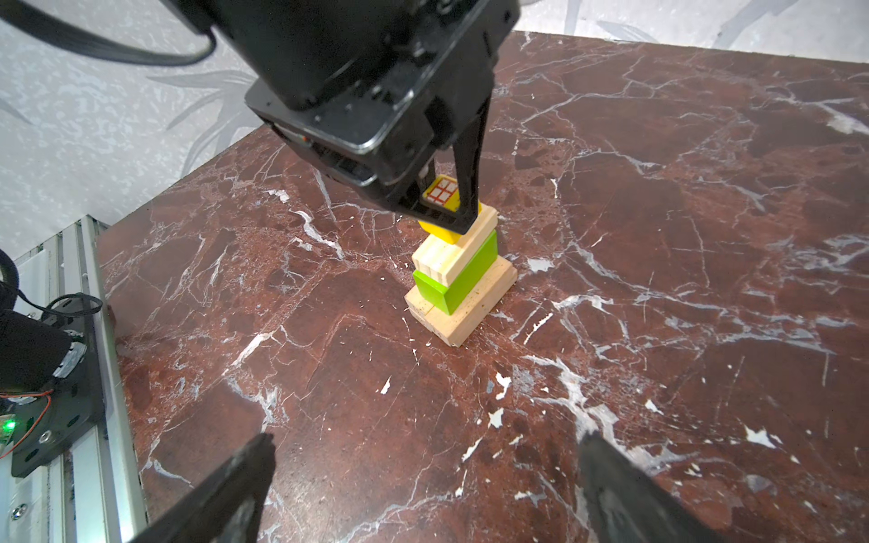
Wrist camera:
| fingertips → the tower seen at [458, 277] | 4.9 inches. |
